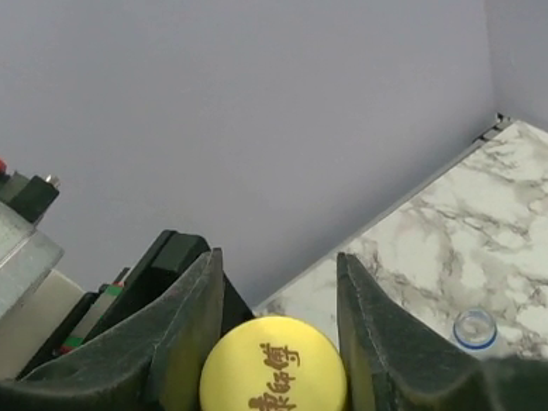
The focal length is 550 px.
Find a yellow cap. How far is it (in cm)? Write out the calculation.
Location: (272, 382)
Edges: (202, 402), (345, 402)
Apparent span = 345 - 202 = 143 px
Actual span ≈ 2.7 cm
Distance from the camera = focal length × actual span / apparent span = 550 × 2.7 / 143 = 10.4 cm
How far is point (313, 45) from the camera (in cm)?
66.1
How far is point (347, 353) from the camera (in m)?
0.113
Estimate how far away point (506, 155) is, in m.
0.820
